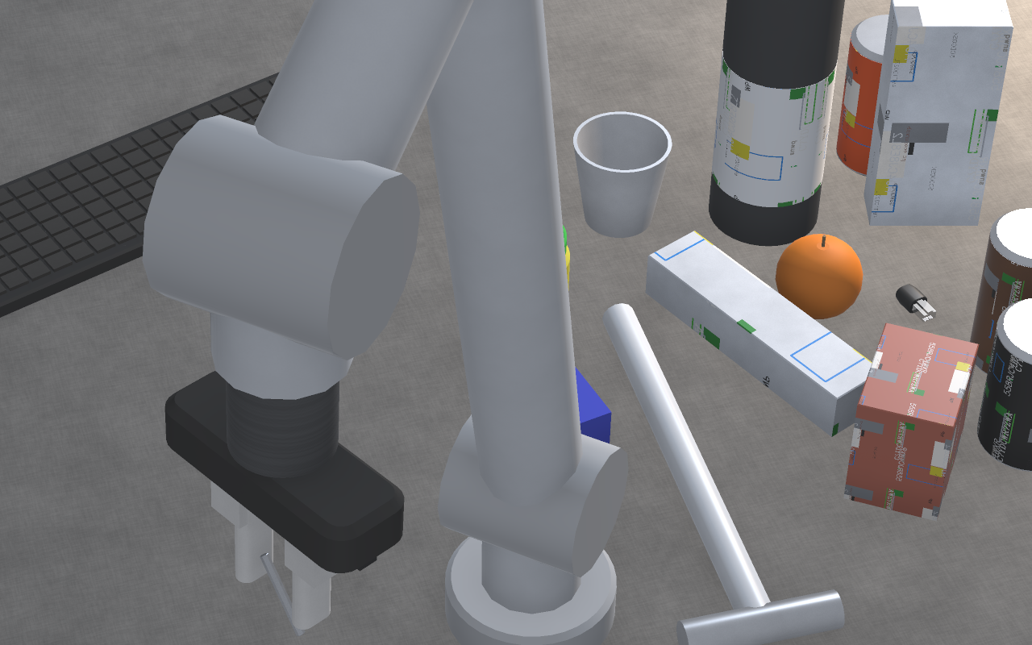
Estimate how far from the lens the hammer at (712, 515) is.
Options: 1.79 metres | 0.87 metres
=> 1.79 metres
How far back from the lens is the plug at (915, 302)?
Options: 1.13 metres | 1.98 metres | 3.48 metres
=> 1.98 metres
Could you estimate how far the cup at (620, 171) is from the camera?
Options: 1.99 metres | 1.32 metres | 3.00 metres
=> 1.99 metres
